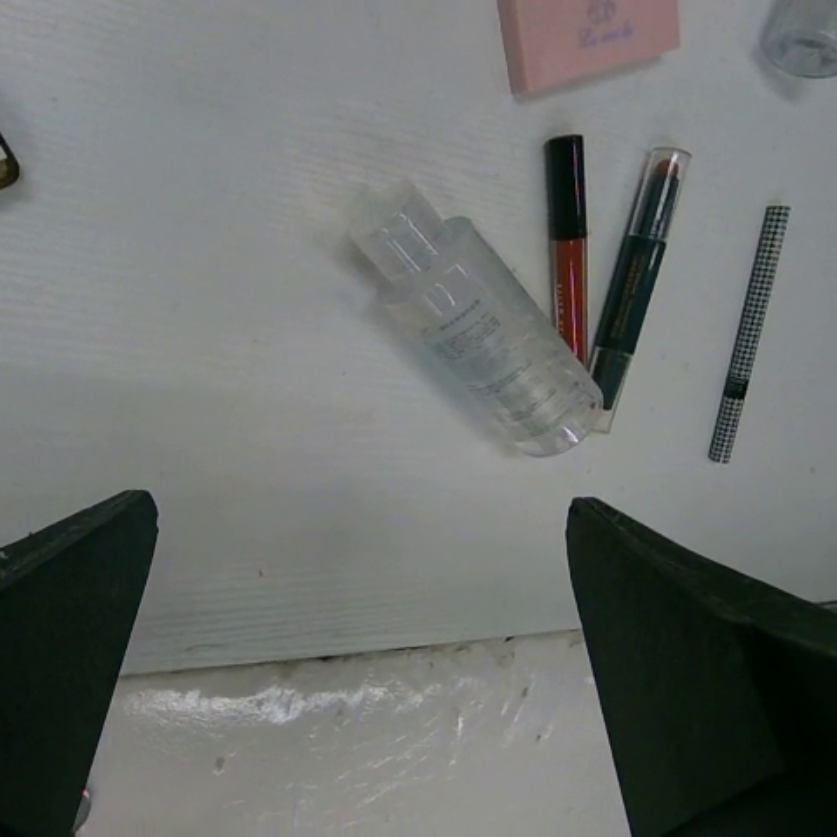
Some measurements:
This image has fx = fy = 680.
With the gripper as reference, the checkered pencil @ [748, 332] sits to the right.
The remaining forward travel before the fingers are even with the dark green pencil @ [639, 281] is 14.7 cm.
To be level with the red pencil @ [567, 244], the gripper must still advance 14.6 cm.
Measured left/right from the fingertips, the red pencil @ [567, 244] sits 7.8 cm right.
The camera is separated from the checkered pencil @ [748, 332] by 33.4 cm.
